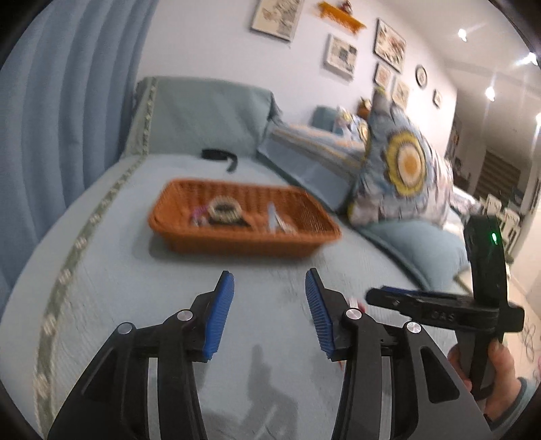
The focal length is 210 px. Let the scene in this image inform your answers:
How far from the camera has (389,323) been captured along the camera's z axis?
239mm

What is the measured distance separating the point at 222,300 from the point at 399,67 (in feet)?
7.850

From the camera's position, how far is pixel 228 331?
19.7cm

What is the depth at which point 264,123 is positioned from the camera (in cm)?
110.4

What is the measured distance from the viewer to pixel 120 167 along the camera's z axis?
640 mm

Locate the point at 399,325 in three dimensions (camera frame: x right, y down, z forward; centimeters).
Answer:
(18.9, 14.9, 23.4)

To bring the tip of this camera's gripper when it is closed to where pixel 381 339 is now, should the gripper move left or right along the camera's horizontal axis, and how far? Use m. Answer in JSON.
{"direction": "right", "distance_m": 0.043}

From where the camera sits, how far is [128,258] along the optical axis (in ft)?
0.816

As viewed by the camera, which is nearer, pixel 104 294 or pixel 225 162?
pixel 104 294

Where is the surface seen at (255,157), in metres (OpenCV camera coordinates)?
(-0.085, -0.373, 1.124)

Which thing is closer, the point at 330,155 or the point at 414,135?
the point at 414,135

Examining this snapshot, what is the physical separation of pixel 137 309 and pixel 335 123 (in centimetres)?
140.3

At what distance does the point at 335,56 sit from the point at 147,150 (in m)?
1.448

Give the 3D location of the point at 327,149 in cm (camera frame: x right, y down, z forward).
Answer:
(20.3, -26.4, 68.3)

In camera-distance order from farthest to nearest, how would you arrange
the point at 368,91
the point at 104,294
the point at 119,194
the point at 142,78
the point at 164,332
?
1. the point at 368,91
2. the point at 142,78
3. the point at 119,194
4. the point at 104,294
5. the point at 164,332

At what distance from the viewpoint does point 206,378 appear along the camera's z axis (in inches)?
5.68

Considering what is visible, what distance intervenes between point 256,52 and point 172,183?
3.939 feet

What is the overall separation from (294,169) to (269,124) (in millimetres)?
477

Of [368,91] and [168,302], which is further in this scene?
[368,91]

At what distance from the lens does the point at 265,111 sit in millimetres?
1099

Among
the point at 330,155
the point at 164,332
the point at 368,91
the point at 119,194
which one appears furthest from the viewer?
the point at 368,91

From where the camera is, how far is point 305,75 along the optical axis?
117.8 centimetres

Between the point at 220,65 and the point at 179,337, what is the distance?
138.0cm

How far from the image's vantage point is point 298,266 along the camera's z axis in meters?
0.322

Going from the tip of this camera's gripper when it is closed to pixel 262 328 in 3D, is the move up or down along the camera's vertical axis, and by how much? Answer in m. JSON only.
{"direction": "down", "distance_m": 0.080}

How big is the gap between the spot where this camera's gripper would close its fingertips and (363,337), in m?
0.077

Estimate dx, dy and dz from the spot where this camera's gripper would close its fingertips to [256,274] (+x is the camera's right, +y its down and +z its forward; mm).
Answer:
(-19, 36, 157)
